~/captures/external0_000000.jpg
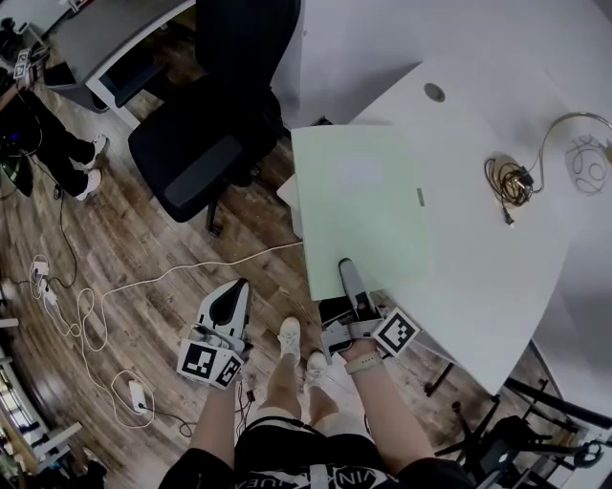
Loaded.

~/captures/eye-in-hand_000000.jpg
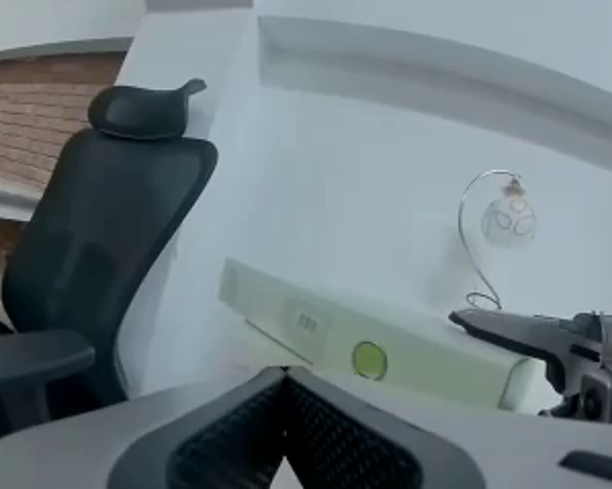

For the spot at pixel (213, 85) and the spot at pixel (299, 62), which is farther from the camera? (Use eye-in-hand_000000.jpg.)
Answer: The spot at pixel (299, 62).
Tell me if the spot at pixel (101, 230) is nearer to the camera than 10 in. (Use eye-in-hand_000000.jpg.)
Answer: Nope.
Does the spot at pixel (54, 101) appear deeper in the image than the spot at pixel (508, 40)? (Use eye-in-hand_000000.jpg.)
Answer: Yep.
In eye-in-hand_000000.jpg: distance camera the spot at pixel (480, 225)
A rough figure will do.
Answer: 32 in.
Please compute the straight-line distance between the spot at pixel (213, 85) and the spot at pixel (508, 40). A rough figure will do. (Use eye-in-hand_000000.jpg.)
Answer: 32 in.
